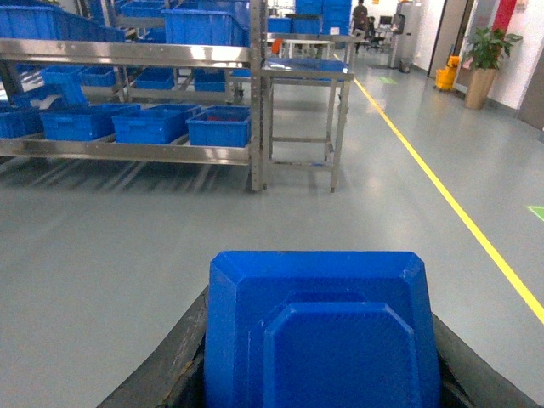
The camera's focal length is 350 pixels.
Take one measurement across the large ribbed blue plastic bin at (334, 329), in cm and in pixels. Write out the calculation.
Real size: about 4.6 cm
Opposite edges: (206, 329), (433, 329)
Size in the image = 433 - 206 = 227 px
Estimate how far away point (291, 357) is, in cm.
6.1
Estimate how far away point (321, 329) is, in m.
0.062
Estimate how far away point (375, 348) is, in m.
0.062
